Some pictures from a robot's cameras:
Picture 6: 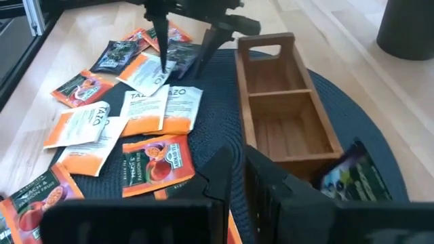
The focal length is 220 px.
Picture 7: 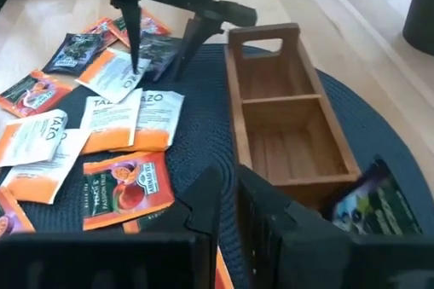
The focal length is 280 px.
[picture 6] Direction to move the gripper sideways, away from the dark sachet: right.
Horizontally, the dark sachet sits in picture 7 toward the left.
